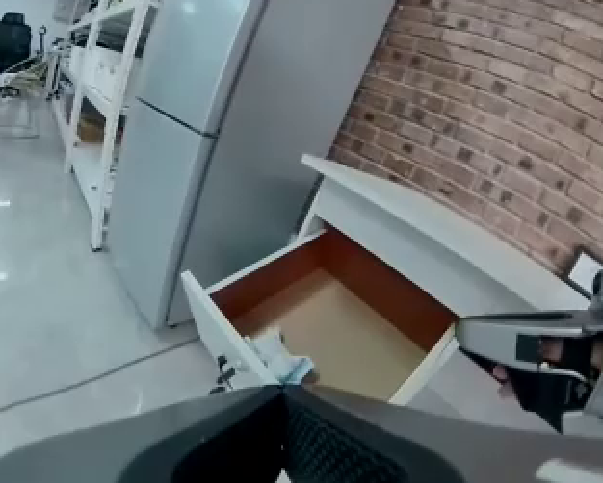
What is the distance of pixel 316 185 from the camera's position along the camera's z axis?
113.1 centimetres

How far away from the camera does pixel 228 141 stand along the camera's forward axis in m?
0.687

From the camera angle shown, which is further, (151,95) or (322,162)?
(151,95)

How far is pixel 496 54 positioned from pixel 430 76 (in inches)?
8.59

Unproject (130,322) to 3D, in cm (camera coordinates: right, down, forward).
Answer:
(-59.6, 28.4, 89.6)

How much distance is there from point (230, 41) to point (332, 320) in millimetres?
612

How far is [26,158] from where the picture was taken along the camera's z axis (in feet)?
4.930

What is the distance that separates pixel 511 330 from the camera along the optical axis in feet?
0.604

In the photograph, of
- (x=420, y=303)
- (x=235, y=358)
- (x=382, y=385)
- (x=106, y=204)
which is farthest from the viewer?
(x=106, y=204)

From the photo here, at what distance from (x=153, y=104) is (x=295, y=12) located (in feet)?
1.556

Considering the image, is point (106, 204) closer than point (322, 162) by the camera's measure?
No

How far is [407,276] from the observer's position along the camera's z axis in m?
0.417

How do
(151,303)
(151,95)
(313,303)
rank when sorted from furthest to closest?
(151,303)
(151,95)
(313,303)

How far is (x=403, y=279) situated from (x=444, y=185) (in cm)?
51.9

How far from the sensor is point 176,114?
67.3 cm

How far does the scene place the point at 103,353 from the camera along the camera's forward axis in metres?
0.757

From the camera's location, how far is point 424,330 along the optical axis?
0.483 metres

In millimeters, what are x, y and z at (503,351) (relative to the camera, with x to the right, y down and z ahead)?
(153, 82, 189)

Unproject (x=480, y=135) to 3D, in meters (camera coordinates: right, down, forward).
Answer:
(0.543, -0.320, 0.783)

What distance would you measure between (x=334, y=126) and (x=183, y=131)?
0.526 metres

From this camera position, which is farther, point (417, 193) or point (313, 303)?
point (417, 193)

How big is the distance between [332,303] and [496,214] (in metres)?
0.595

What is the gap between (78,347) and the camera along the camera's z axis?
728mm
